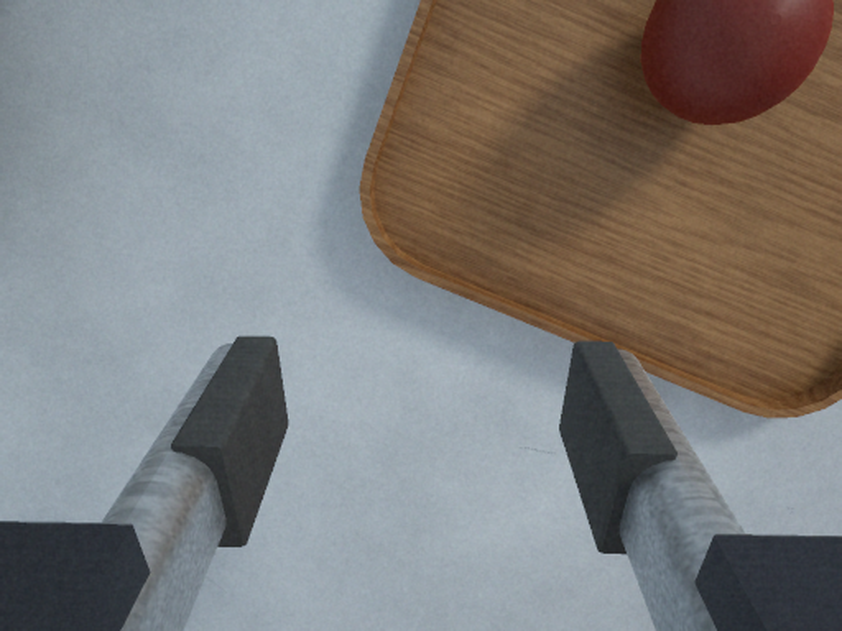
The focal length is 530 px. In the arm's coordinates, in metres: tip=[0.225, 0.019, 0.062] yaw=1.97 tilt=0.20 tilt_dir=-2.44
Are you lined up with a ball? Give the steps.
Ball: at (730, 55)
Spot straight below the gripper: (440, 282)
Gap right in the image ≈ 0.062 m
Gap up in the image ≈ 0.063 m
Image right, in the arm's axes = (cos(yaw), sin(yaw)) = (cos(1.97), sin(1.97)) = (-0.389, 0.921)
Image up, in the arm's axes = (-sin(yaw), cos(yaw)) = (-0.921, -0.389)
Move = gap right · image right + gap up · image up = 0.062 · (-0.389, 0.921) + 0.063 · (-0.921, -0.389) = (-0.082, 0.033) m
Goal = tip + move = (0.225, 0.019) + (-0.082, 0.033) = (0.143, 0.052) m
Distance to move = √((-0.082)² + 0.033²) = 0.088 m
Lined up (within 0.02 m)? 0.088 ≥ 0.02, so no
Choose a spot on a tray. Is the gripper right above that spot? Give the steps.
Tray: at (615, 199)
Spot straight below the gripper: (440, 282)
Gap right in the image ≈ 0.053 m
Gap up in the image ≈ 0.029 m
Image right, in the arm's axes = (cos(yaw), sin(yaw)) = (cos(1.97), sin(1.97)) = (-0.389, 0.921)
Image up, in the arm's axes = (-sin(yaw), cos(yaw)) = (-0.921, -0.389)
Move = gap right · image right + gap up · image up = 0.053 · (-0.389, 0.921) + 0.029 · (-0.921, -0.389) = (-0.047, 0.038) m
Goal = tip + move = (0.225, 0.019) + (-0.047, 0.038) = (0.178, 0.057) m
Distance to move = √((-0.047)² + 0.038²) = 0.060 m
Lined up (within 0.02 m)? 0.060 ≥ 0.02, so no
